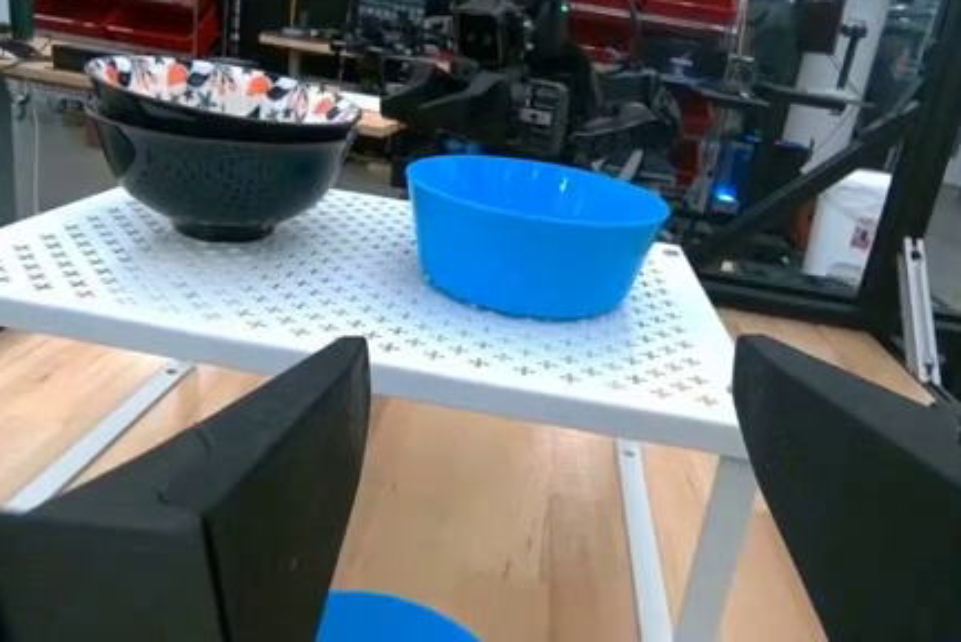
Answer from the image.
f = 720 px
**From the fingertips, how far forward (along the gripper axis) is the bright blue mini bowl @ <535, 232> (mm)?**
163 millimeters

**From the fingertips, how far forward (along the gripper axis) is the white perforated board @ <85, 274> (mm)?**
154 millimeters

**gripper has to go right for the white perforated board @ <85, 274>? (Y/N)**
N

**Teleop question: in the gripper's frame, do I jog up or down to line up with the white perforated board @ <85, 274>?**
down

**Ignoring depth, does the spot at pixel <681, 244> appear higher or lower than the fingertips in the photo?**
higher

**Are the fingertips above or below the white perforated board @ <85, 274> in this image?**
below

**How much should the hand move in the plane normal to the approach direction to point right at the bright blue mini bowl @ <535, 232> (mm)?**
right by 5 millimeters and down by 32 millimeters

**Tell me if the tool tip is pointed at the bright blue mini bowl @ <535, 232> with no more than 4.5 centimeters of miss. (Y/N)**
Y

